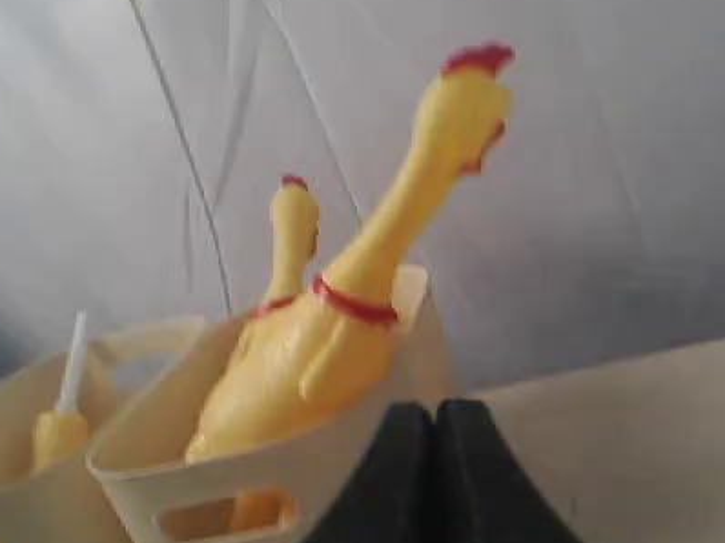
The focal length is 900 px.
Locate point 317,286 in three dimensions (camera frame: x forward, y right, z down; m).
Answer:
(0.477, -0.023, 0.008)

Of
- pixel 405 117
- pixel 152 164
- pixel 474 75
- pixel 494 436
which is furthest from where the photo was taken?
pixel 152 164

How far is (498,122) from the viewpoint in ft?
1.536

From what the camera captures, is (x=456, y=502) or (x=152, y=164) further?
(x=152, y=164)

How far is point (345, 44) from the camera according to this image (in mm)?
793

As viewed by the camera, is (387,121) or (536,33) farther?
(387,121)

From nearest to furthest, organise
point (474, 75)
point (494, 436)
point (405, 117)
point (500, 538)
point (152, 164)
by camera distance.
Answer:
point (500, 538)
point (494, 436)
point (474, 75)
point (405, 117)
point (152, 164)

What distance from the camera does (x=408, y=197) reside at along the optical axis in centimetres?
46.6

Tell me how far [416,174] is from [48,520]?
0.285m

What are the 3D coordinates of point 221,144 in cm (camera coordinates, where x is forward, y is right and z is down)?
(87.2, -13.5, -12.2)

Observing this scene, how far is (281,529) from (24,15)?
61.8 cm

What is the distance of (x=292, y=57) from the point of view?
81.4 centimetres

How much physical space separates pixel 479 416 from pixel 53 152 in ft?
2.933

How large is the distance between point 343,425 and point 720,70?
47.6cm

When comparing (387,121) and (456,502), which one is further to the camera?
(387,121)

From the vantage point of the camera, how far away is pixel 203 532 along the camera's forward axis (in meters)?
0.497

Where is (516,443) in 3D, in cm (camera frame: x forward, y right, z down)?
(65.8, 11.3, 12.6)

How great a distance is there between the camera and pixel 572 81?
0.757m

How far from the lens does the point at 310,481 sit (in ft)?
1.513

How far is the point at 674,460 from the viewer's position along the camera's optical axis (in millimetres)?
568

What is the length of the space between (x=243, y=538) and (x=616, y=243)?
1.559 feet

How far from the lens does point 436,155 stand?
0.459m

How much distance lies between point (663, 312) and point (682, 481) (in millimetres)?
317
